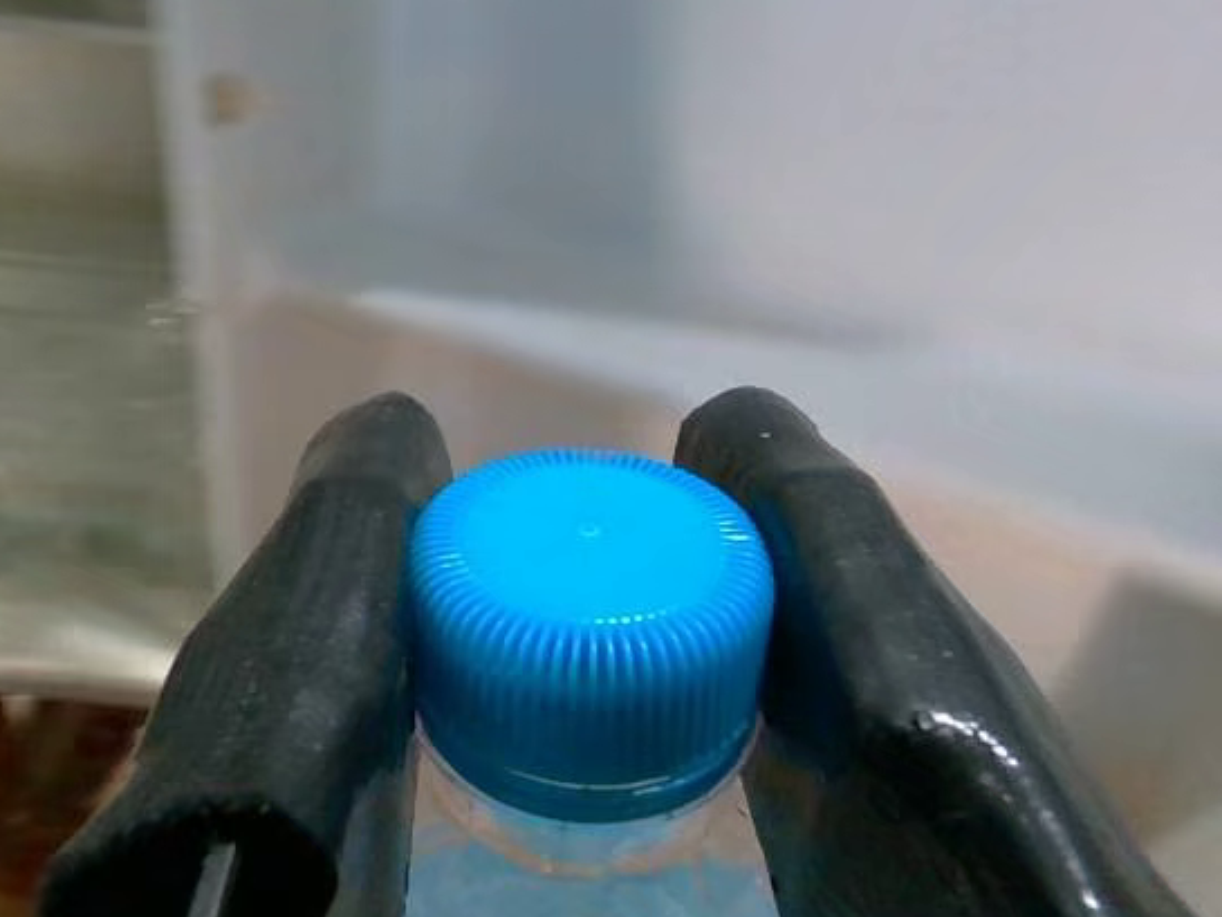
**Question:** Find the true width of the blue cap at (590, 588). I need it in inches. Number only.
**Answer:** 1.0

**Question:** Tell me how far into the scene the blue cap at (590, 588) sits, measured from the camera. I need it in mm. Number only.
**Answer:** 67

